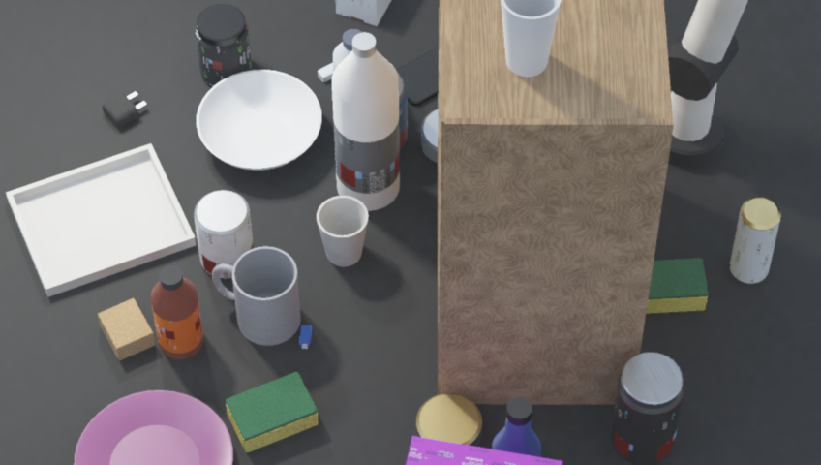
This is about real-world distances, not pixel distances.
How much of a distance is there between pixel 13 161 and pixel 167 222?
0.251 metres

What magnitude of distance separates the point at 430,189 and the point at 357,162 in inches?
5.97

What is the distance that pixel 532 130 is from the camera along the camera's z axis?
2.502 meters

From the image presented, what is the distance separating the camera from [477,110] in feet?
8.220

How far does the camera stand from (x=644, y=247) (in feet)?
8.804

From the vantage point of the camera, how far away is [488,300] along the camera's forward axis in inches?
109.36

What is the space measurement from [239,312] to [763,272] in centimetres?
70.8

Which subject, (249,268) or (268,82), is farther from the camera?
(268,82)

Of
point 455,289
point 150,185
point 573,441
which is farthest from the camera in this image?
point 150,185

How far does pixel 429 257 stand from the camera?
3.113 metres

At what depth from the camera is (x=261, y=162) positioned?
320.2cm

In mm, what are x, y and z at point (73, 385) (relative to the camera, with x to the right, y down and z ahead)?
(-445, 201, 2995)

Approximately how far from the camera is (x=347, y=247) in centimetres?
305.6

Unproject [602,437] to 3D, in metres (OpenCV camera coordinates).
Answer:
(0.249, 0.266, 2.947)

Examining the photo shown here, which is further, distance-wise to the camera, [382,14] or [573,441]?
[382,14]

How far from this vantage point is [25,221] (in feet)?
10.322

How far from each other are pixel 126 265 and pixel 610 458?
0.711 metres
